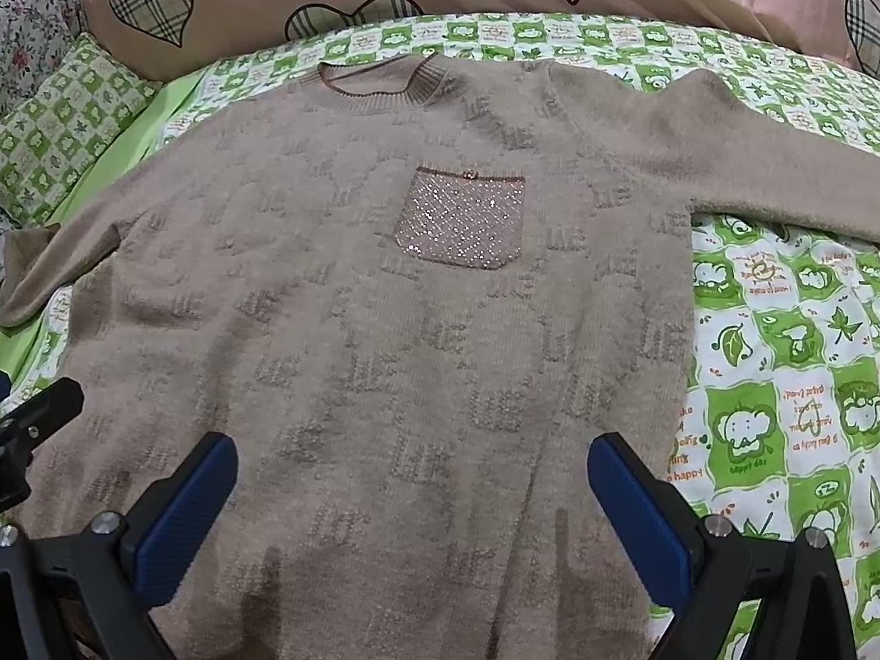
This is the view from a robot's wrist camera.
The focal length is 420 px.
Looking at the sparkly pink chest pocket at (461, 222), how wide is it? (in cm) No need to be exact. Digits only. 8
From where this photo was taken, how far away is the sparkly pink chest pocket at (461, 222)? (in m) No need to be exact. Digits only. 0.26
